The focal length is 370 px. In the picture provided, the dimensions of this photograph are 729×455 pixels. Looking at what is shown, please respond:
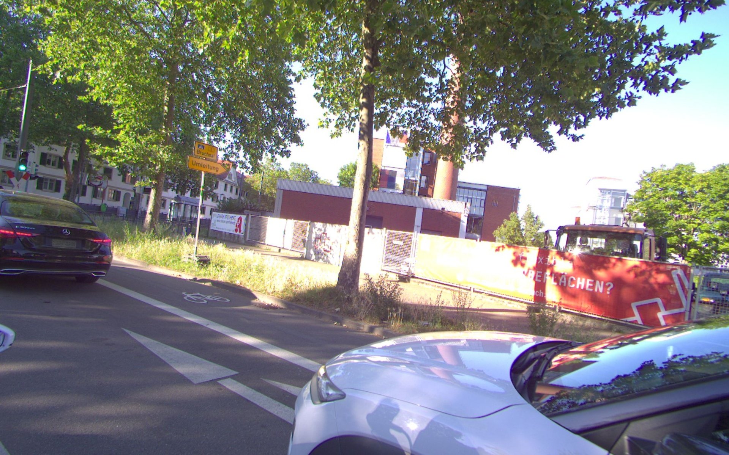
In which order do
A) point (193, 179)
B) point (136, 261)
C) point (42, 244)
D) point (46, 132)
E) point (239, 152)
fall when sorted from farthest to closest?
point (193, 179)
point (46, 132)
point (239, 152)
point (136, 261)
point (42, 244)

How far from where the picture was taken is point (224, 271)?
358 inches

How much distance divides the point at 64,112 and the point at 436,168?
4300 centimetres

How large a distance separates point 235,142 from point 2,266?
1669 centimetres

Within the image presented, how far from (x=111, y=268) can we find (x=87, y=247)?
0.50m

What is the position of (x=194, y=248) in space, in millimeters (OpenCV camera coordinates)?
(-6158, 379, 13485)

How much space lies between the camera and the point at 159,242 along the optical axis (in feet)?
48.7

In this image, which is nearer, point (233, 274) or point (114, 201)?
point (233, 274)

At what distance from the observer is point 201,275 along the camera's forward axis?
9.37 metres

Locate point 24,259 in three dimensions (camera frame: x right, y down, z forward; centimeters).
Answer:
(-482, 30, 528)

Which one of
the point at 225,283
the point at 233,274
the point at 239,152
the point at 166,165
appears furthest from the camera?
the point at 239,152

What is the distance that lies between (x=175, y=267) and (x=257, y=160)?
389 inches

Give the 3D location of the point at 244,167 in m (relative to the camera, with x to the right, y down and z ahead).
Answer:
(-6.34, -3.51, 19.56)

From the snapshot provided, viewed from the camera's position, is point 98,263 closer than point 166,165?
Yes

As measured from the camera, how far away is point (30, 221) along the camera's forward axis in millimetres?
5618

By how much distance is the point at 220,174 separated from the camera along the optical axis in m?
11.2

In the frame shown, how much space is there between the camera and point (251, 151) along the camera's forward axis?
18817mm

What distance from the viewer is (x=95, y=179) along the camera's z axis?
43371 mm

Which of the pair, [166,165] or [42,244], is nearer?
[42,244]

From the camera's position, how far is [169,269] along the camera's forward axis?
32.6ft

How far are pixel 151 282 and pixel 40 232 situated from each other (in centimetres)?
279

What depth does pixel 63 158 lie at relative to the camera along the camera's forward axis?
40177mm

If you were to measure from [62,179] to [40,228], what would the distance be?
2204 inches
